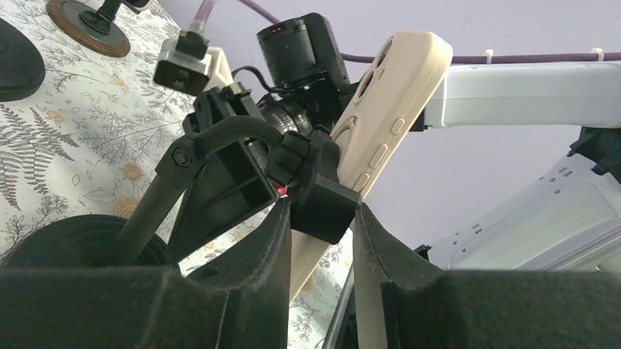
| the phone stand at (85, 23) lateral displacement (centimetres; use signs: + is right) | -30.4 |
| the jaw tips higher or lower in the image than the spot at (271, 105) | lower |
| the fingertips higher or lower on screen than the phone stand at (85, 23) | lower |
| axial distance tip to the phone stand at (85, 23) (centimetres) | 32.0 |
